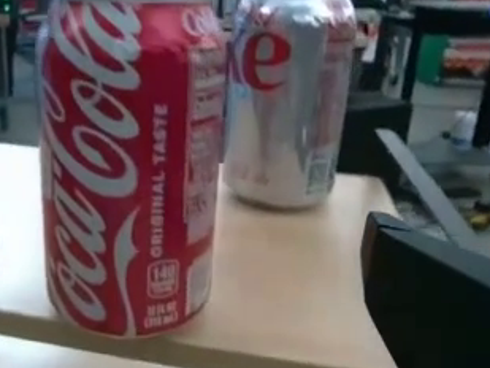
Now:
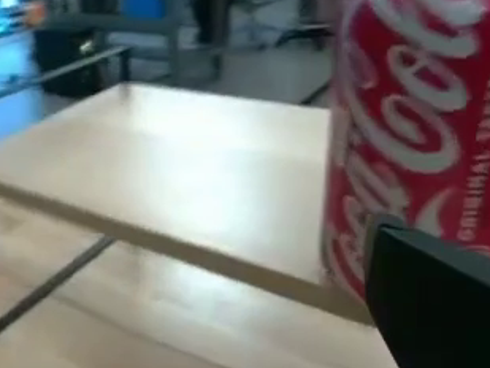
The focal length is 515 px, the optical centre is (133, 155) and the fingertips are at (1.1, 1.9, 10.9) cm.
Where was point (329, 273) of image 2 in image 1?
[54, 305]
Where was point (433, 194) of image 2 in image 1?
[125, 216]
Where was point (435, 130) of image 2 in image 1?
[118, 156]
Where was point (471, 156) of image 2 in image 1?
[150, 178]
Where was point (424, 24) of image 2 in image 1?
[95, 60]
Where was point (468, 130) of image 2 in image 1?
[144, 155]
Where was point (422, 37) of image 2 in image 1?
[96, 71]
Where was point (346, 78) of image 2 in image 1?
[44, 112]
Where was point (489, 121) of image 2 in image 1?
[158, 146]
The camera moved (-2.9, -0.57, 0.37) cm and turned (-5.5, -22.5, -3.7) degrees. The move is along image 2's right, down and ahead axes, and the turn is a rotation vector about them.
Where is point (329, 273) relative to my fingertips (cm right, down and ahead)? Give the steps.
In image 1: (54, 305)
Lens distortion: small
Without the rotation = (54, 305) rotated by (5.5, 22.5, 3.7) degrees = (251, 255)
Shift in x = 251 - 329 = -78 px
Pixels from centre = 251 - 133 = 118 px
Depth = (focal length * move right - pixels from centre * move ahead) / shift = (515 * (-2.9) - 118 * 0.37) / (-78) = (-1493.5 - 43.66) / (-78) = -1537.16 / (-78) = 19.7 cm
Right of the camera = (x - centre x) * depth / focal length = (329 - 133) * 19.7 / 515 = 7.5 cm
Down from the camera = (y - centre y) * depth / focal length = (273 - 155) * 19.7 / 515 = 4.5 cm
Offset = (right, down, depth) - fingertips = (7.5, 4.5, 19.7) - (1.1, 1.9, 10.9) = (6.4, 2.6, 8.8) cm
Between the fingers? no
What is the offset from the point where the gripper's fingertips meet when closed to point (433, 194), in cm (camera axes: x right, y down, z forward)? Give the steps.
In image 1: (125, 216)
Lens distortion: small
Without the rotation = (125, 216) rotated by (5.5, 22.5, 3.7) degrees = (334, 175)
Shift in x = 334 - 433 = -99 px
Pixels from centre = 334 - 133 = 201 px
Depth = (focal length * move right - pixels from centre * move ahead) / shift = (515 * (-2.9) - 201 * 0.37) / (-99) = (-1493.5 - 74.37) / (-99) = -1567.87 / (-99) = 15.8 cm
Right of the camera = (x - centre x) * depth / focal length = (433 - 133) * 15.8 / 515 = 9.2 cm
Down from the camera = (y - centre y) * depth / focal length = (194 - 155) * 15.8 / 515 = 1.2 cm
Offset = (right, down, depth) - fingertips = (9.2, 1.2, 15.8) - (1.1, 1.9, 10.9) = (8.1, -0.7, 4.9) cm
Between the fingers? no
